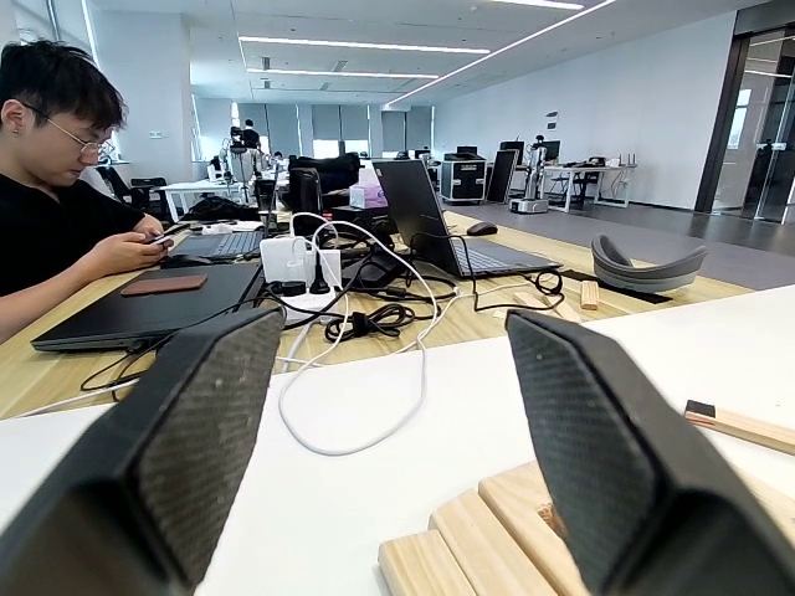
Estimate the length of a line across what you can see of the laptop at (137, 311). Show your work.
True size ≈ 36.8 cm
Edges: (49, 351), (246, 264)
Size in pixels = √((246 - 49)² + (351 - 264)²) = 215 px
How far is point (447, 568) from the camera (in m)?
0.197
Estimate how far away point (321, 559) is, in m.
0.222
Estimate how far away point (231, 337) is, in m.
0.076
